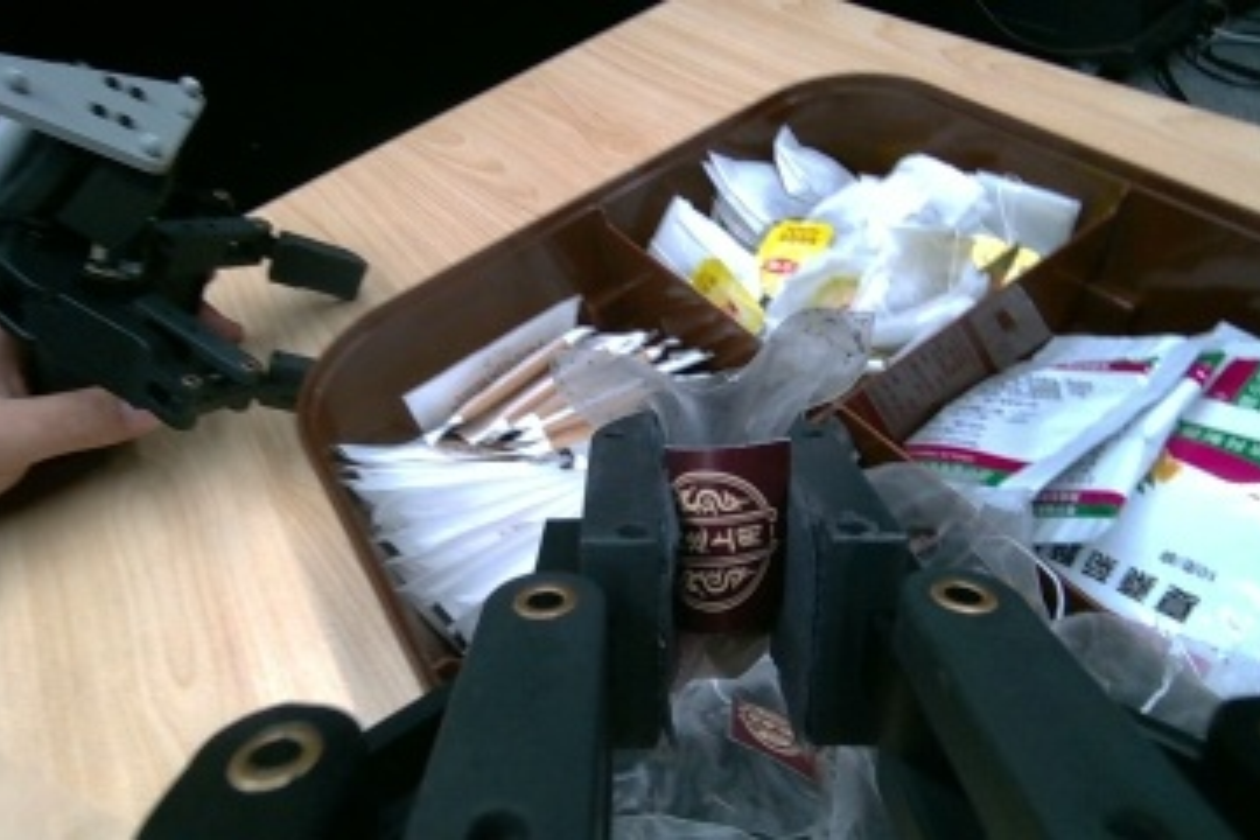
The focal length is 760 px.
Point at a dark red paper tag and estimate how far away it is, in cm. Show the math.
Pixel: (729, 481)
Opposite edges: (728, 446), (728, 631)
Span in the image = 631 - 446 = 185 px
True span ≈ 2.3 cm
Distance = focal length × true span / span in the image = 760 × 2.3 / 185 = 9.4 cm
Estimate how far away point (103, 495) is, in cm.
30.9
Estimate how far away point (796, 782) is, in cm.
15.4
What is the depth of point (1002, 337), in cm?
24.6
